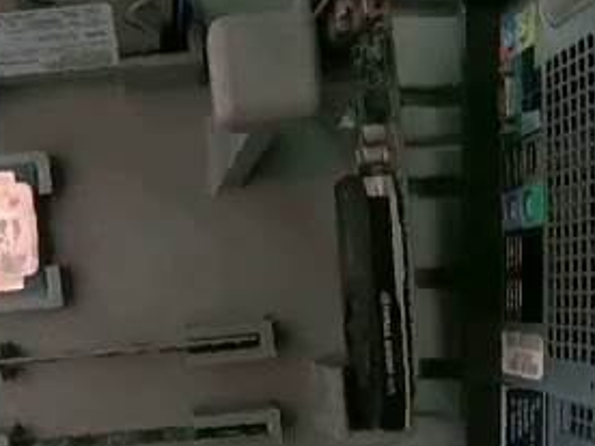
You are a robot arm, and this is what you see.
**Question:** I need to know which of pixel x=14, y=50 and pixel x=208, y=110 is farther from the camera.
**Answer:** Pixel x=208, y=110, by depth.

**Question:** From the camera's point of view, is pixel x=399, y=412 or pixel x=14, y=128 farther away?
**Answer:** I think pixel x=14, y=128.

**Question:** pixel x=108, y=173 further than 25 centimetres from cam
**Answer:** Yes.

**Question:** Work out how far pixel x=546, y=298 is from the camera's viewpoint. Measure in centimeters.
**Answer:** Around 33.1 centimetres.

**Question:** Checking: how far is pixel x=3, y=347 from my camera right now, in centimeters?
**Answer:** About 34.1 centimetres from the camera.

